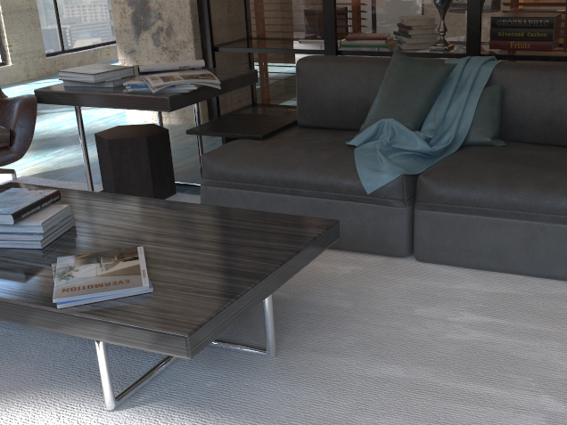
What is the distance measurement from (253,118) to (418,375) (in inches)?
79.2

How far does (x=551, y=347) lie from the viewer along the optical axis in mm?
2374

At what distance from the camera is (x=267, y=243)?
2521 mm

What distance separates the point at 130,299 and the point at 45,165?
9.68 feet

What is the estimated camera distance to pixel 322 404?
7.14 ft

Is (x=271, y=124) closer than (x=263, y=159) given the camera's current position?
No

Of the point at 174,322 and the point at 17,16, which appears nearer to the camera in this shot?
the point at 174,322

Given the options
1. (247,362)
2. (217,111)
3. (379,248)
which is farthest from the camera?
(217,111)

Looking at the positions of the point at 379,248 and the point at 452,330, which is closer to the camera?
the point at 452,330

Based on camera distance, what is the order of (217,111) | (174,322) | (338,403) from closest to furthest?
(174,322)
(338,403)
(217,111)

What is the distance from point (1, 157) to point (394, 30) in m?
2.87

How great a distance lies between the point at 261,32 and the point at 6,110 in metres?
2.50

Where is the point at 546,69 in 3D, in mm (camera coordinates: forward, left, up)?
(3238, -1094, 594)

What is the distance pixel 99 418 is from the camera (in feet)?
7.20

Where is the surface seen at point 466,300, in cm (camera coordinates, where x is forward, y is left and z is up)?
(274, -65, -31)

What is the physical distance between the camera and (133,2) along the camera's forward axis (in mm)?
5680

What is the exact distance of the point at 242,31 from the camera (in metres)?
6.07

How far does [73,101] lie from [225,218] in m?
1.50

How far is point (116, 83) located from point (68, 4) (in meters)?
5.11

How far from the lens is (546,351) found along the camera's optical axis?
7.73ft

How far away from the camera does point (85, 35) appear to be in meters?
8.90

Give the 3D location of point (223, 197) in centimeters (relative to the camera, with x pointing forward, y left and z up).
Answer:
(347, 26, 6)

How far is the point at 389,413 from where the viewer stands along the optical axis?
6.93 ft
